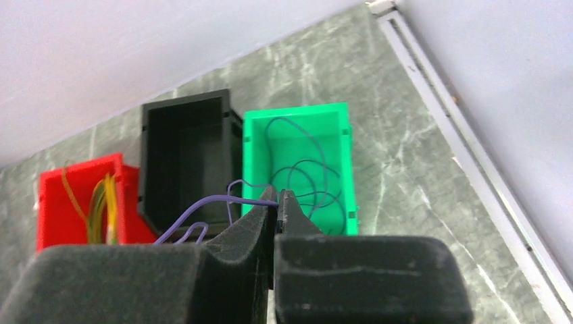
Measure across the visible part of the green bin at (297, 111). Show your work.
Actual size ≈ 12.1 cm
Edges: (242, 174), (353, 168)
Size in the image = √((353 - 242)² + (174 - 168)²) = 111 px
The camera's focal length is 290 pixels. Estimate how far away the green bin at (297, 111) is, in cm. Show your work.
Depth = focal length · actual size / size in the image = 290 · 12.1 / 111 = 31.6 cm
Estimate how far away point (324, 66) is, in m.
0.429
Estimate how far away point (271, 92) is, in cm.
43.5
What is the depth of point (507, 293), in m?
0.324
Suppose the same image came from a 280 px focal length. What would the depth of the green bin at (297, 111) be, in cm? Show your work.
Depth = focal length · actual size / size in the image = 280 · 12.1 / 111 = 30.5 cm
